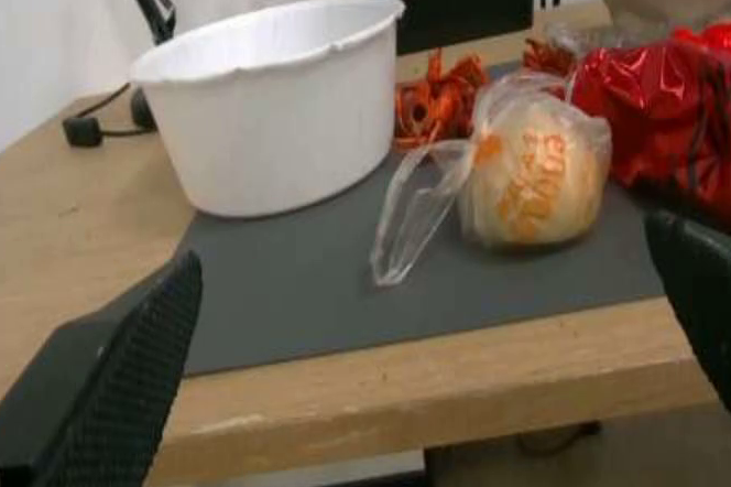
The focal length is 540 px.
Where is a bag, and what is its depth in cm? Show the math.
Pixel: (527, 176)
Opposite edges: (385, 196), (610, 138)
Size in pixels = √((610 - 385)² + (196 - 138)²) = 232 px
Actual size ≈ 12.6 cm
Distance from the camera = focal length · actual size / size in pixels = 540 · 12.6 / 232 = 29.3 cm
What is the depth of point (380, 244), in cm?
28.9
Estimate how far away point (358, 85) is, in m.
0.382
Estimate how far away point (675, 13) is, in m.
0.527
